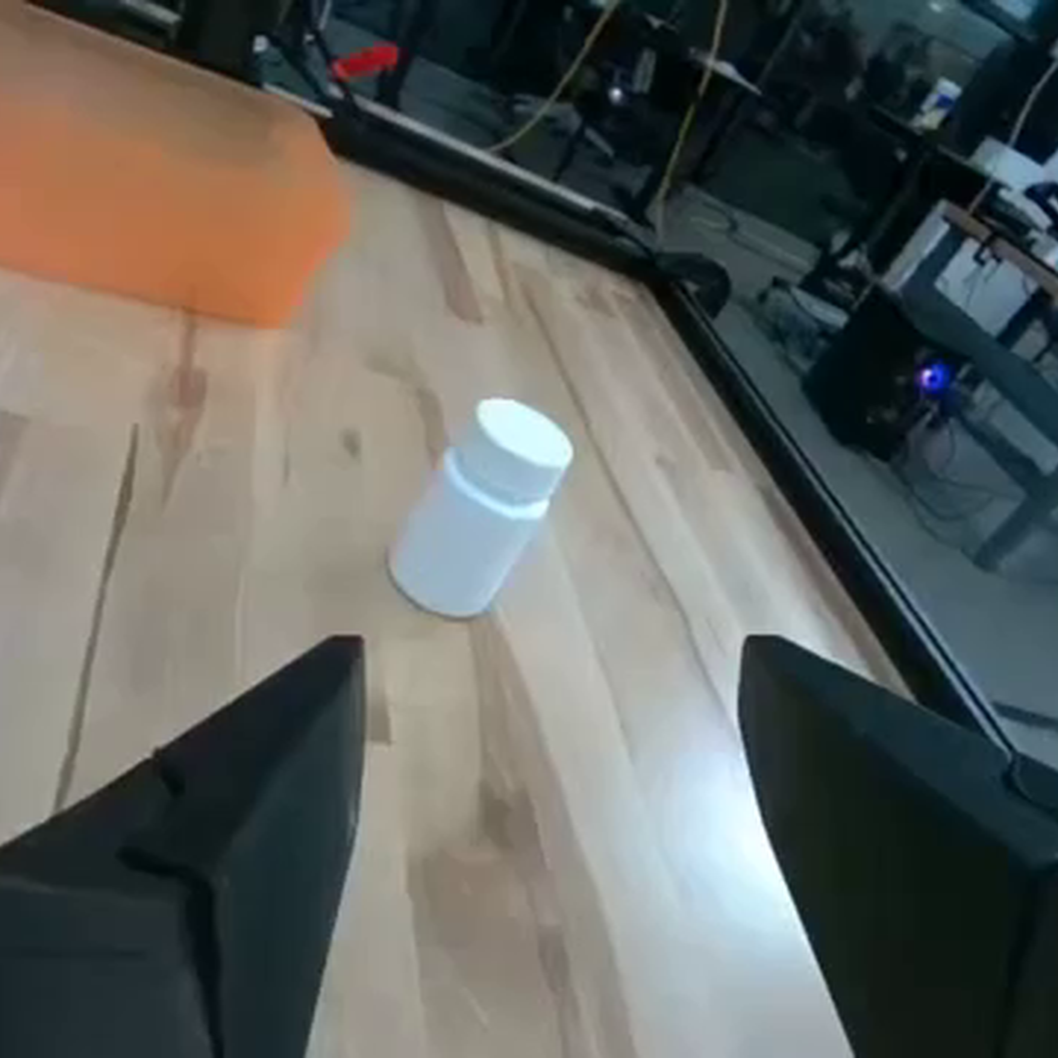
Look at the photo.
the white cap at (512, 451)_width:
3 cm.
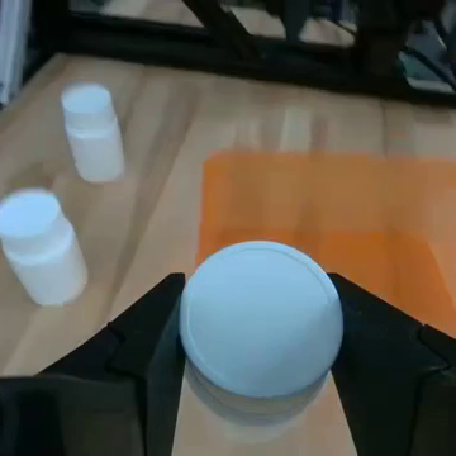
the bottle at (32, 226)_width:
4 cm.
